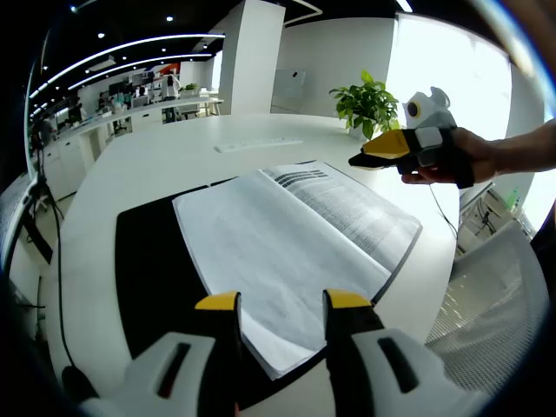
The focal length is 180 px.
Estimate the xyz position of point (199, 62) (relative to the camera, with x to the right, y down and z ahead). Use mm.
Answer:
(-2984, -5337, 4588)

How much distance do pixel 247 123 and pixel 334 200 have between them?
64.7 centimetres

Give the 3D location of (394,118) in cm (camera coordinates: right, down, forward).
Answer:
(57.1, -45.2, 71.2)

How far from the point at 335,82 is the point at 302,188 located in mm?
2937

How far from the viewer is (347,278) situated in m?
0.19

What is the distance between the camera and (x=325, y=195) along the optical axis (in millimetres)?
318

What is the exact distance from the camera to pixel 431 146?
0.14 metres

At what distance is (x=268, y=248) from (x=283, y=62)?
403.0 cm

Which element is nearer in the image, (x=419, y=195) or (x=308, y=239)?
(x=308, y=239)

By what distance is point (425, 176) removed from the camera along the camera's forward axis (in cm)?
17.7

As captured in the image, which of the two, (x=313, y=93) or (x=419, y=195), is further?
(x=313, y=93)

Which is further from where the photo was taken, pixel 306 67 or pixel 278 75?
pixel 278 75

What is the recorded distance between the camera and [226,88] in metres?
2.35

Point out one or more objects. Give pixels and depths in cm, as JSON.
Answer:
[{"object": "printed page", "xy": [347, 204], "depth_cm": 30.5}]

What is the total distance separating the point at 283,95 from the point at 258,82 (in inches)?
32.94

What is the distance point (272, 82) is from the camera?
2.55 metres

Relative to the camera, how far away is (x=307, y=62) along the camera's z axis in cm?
252.5

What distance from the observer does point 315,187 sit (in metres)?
0.33
